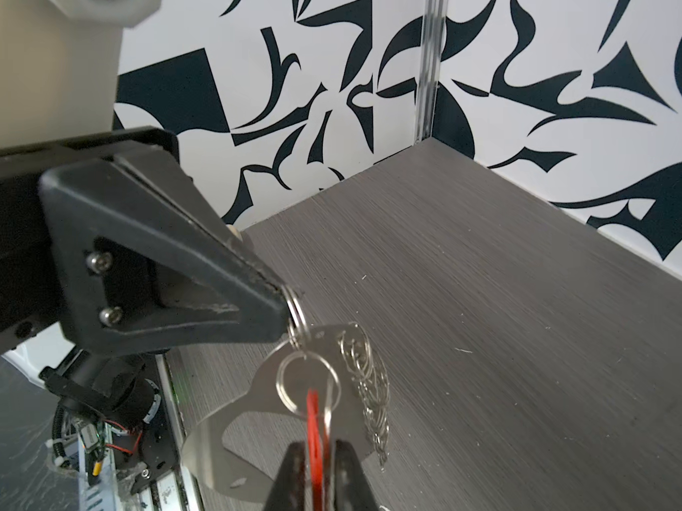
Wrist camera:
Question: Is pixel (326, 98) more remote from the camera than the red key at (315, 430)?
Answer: yep

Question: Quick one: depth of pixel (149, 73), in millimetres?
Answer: From the look of it, pixel (149, 73) is 515 millimetres from the camera.

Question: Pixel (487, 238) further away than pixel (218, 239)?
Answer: yep

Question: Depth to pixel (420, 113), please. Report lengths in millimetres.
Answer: Looking through the camera, pixel (420, 113) is about 852 millimetres away.

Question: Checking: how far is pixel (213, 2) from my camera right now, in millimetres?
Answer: Along the camera's viewing axis, pixel (213, 2) is 514 millimetres out.

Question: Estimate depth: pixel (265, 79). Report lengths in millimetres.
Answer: Pixel (265, 79) sits 618 millimetres from the camera.

